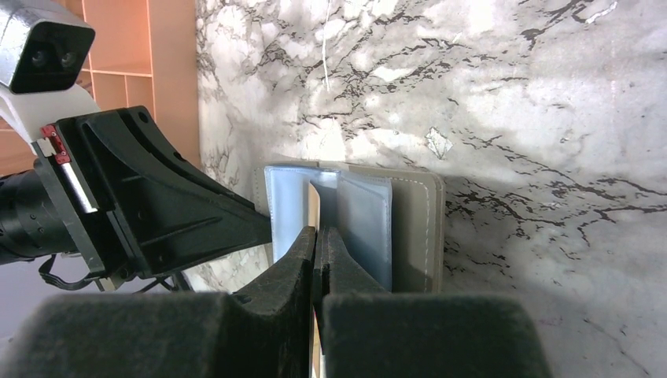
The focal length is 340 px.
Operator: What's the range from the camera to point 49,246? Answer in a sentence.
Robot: The depth is 204 millimetres.
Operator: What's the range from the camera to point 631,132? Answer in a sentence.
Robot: The depth is 79 millimetres.
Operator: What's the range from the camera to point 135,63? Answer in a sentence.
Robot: The depth is 360 millimetres.
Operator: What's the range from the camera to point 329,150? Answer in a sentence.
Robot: The depth is 177 millimetres.
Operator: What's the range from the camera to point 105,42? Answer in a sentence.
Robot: The depth is 341 millimetres.
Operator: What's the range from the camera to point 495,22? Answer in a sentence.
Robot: The depth is 101 millimetres.
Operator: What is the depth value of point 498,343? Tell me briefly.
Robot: Close to 31 millimetres.
